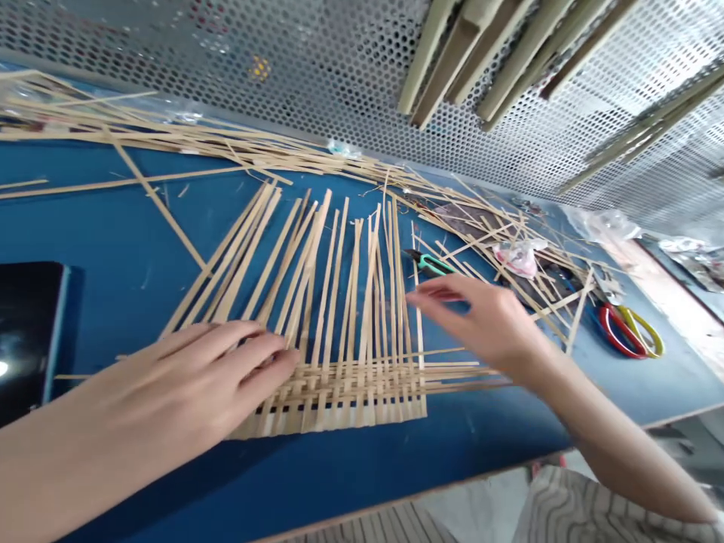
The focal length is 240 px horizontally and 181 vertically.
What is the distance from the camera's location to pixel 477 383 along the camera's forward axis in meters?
0.223

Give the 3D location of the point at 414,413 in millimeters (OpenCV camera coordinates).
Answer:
(46, 161, 198)

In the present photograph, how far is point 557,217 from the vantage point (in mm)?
549

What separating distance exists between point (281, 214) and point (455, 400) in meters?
0.326

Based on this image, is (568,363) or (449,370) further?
(449,370)

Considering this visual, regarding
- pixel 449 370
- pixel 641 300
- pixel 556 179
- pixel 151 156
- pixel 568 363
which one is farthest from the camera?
pixel 556 179

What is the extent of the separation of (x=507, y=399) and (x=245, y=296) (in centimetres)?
28.6

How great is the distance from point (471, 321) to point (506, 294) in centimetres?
3.7

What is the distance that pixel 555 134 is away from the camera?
404mm

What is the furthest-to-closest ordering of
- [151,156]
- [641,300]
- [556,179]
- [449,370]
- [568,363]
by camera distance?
[556,179] > [641,300] > [151,156] > [449,370] > [568,363]

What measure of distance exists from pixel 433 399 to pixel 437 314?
11.0 centimetres

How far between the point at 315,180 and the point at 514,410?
45.1 centimetres

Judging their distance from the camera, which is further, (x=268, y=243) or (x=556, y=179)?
(x=556, y=179)

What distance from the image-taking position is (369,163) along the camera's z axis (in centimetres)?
43.9

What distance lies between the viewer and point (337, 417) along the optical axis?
0.613 feet

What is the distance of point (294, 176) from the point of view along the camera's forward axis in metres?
0.360

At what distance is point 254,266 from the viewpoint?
24.9cm

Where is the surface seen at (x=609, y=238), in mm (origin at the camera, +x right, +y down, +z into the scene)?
(683, -123, 563)

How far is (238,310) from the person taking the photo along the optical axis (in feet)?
0.722

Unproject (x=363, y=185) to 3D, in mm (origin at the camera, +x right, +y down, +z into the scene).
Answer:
(4, -188, 395)

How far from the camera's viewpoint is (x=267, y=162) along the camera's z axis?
1.164 feet

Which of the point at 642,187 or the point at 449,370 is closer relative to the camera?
the point at 449,370

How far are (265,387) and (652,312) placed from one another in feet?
2.317
